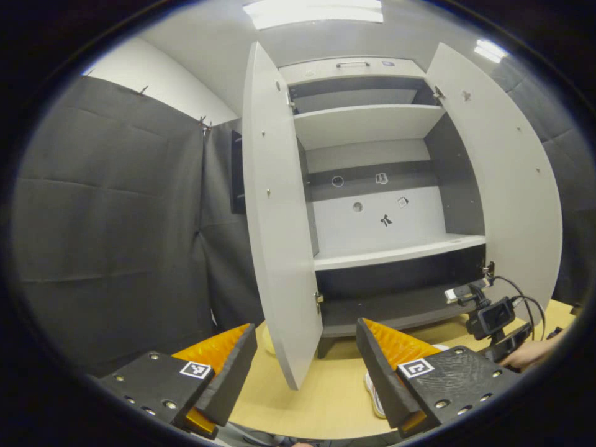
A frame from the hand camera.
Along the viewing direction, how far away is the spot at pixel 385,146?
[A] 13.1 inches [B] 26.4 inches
[B] 26.4 inches
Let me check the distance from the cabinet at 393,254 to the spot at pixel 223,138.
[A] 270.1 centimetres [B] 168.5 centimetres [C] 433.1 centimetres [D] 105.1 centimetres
[D] 105.1 centimetres
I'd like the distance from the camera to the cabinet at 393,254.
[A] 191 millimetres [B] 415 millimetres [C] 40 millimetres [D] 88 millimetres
[B] 415 millimetres
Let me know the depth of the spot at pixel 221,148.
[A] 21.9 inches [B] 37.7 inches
[B] 37.7 inches
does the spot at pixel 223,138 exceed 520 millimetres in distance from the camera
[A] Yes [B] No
[A] Yes
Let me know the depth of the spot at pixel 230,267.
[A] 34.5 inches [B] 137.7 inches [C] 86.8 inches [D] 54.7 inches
[A] 34.5 inches
